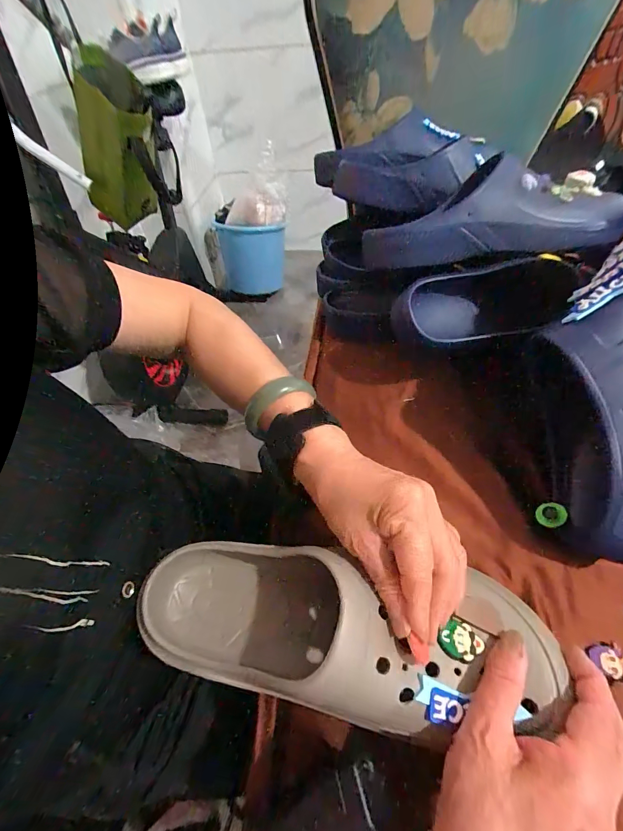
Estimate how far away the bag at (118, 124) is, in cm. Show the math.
Edges: (101, 47), (125, 231)
Actual size: about 39.3 cm
Size in the image = sqrt((125 - 101)^2 + (231 - 47)^2) = 186 px
Focal length: about 350 px
Depth = focal length * actual size / size in the image = 350 * 39.3 / 186 = 74.0 cm
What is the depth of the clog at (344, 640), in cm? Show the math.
Edges: (135, 615), (570, 678)
Actual size: about 30.0 cm
Size in the image = sqrt((570 - 135)^2 + (678 - 615)^2) = 440 px
Depth = focal length * actual size / size in the image = 350 * 30.0 / 440 = 23.9 cm
